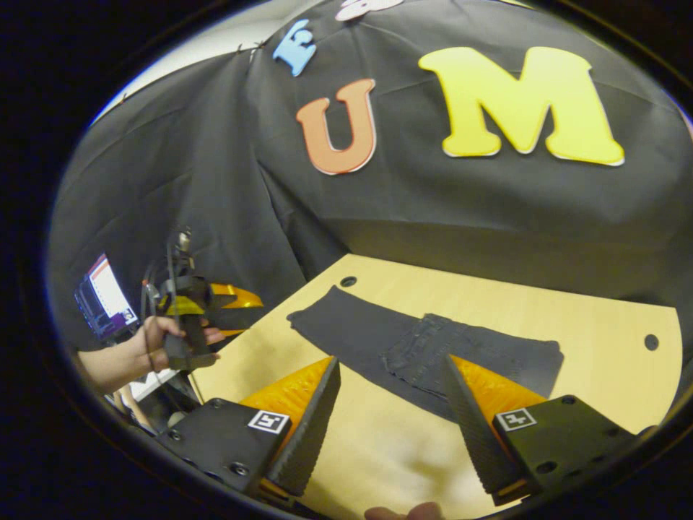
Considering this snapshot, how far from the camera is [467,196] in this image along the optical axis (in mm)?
465

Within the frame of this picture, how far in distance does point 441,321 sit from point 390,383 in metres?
0.177

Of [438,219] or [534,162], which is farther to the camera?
[438,219]

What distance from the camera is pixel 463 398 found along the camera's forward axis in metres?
0.090

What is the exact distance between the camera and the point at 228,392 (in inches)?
16.98

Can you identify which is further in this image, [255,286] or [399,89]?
[255,286]

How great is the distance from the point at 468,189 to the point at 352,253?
22.13 inches

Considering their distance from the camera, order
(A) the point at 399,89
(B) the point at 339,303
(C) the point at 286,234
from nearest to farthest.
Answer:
1. (A) the point at 399,89
2. (B) the point at 339,303
3. (C) the point at 286,234

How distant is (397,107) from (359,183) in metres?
0.278

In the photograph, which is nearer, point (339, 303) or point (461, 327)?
point (461, 327)

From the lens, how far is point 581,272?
32.8cm

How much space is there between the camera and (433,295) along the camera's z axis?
1.915ft

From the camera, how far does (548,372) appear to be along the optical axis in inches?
9.19

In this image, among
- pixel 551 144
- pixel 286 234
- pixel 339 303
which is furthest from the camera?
pixel 286 234

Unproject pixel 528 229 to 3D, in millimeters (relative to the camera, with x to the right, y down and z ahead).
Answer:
(390, -81, 391)

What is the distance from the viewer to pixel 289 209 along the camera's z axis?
37.93 inches

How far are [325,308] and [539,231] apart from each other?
1.926ft

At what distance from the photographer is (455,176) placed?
18.08 inches

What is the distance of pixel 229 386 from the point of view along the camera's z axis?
1.477 feet

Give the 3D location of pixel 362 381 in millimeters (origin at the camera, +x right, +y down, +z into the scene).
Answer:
(20, 263, 390)

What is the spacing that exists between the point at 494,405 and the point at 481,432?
21 mm

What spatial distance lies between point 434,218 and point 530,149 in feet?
1.030

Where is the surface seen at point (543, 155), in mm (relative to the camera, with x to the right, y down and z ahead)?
(369, -242, 287)
